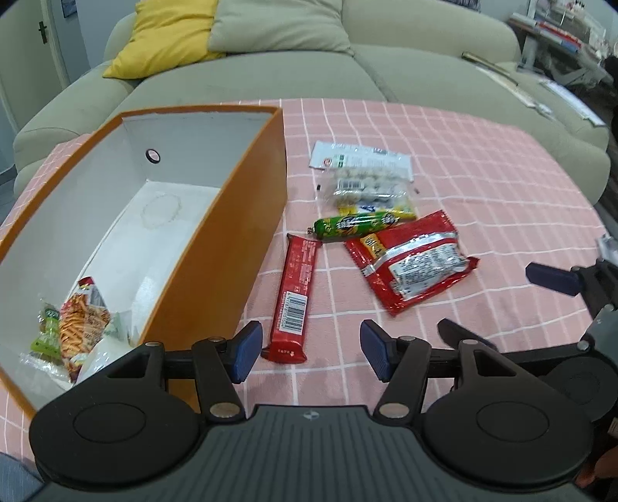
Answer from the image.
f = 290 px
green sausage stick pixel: 357,226
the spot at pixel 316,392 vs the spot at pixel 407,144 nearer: the spot at pixel 316,392
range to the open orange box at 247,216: 208 millimeters
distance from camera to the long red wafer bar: 234 millimeters
